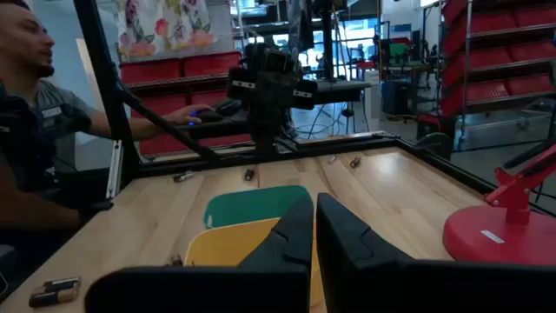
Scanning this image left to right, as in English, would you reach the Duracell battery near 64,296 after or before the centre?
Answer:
before
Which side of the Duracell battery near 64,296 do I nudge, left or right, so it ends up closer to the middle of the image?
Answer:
left
